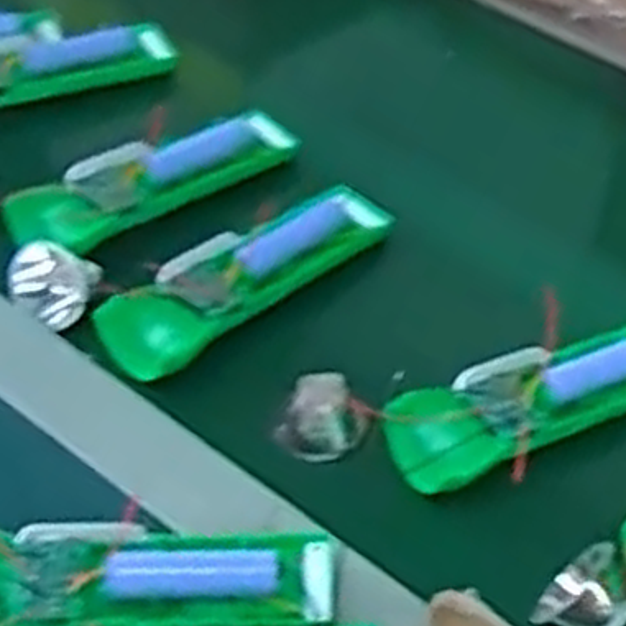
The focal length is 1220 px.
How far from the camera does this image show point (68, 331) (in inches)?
25.38

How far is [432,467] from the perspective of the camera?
54.5 cm

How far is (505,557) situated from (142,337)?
8.12 inches

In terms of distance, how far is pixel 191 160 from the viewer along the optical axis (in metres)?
0.698

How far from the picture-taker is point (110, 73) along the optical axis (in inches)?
31.16

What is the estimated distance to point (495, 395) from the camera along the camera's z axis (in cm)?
57.4

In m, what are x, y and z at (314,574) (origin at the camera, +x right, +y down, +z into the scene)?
(0.001, 0.109, 0.518)

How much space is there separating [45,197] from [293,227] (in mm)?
139

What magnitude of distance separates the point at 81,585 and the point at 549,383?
0.229 meters

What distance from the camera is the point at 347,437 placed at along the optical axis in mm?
590

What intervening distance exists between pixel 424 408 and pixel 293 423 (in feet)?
0.207

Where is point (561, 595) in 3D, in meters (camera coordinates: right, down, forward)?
(0.105, 0.120, 0.514)

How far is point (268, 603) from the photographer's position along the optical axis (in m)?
0.505

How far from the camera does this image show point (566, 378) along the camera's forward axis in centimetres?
58.0

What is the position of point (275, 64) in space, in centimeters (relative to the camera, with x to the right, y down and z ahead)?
(-2.9, -19.1, 93.8)

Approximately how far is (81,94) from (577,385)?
0.404 meters

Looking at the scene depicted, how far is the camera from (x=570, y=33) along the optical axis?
2.768 ft

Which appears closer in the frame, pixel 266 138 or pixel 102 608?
pixel 102 608

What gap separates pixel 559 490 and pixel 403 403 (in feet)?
0.295
